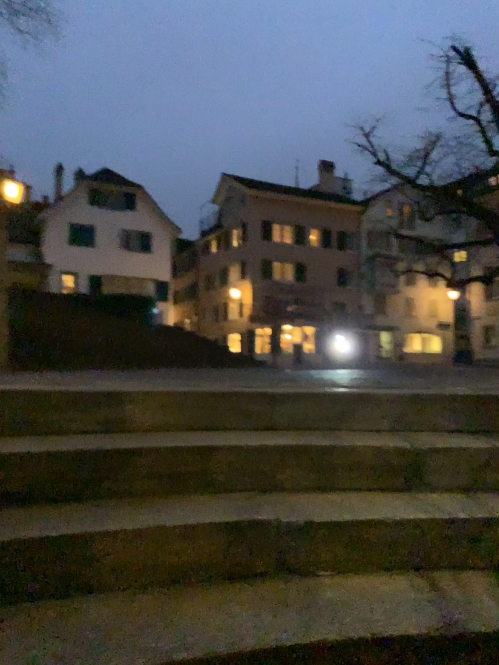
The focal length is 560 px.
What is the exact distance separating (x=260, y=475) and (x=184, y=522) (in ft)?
1.40

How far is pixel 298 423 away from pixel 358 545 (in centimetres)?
69

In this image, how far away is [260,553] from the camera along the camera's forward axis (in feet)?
5.02

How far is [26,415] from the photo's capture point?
1897 millimetres

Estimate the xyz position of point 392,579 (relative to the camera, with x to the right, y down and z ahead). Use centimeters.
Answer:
(40, 70, 154)

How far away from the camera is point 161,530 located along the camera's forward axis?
1470mm

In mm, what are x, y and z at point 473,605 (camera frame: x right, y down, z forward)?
(571, 712, 1417)

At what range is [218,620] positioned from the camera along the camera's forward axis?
50.5 inches

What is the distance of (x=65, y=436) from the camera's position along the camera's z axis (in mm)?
1727

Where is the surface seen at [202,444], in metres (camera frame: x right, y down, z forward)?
(-0.15, 0.39, 1.82)

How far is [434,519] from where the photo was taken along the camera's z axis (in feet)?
5.42

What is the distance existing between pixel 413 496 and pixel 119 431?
101 centimetres

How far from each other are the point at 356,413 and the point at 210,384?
61cm

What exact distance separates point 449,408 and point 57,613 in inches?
65.8

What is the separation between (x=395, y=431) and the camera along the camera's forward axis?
7.30 ft

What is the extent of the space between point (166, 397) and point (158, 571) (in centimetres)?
79

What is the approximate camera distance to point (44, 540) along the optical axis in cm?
137

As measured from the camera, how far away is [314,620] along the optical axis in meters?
1.30
